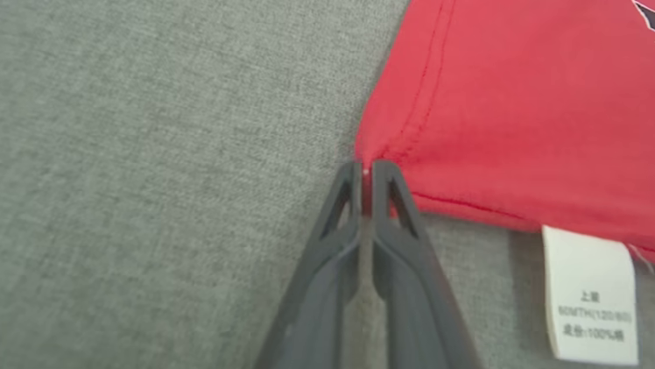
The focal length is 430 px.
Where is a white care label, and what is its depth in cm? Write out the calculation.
Pixel: (590, 270)
Endpoints: (588, 236), (593, 362)
Span in the image = √((593 − 588)² + (362 − 236)²) = 126 px
Real span ≈ 3.0 cm
Depth = focal length × real span / span in the image = 430 × 3.0 / 126 = 10.2 cm
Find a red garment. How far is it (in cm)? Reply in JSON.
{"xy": [594, 105], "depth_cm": 15.7}
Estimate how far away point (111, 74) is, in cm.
11.0
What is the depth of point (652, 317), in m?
0.12
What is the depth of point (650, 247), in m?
0.12
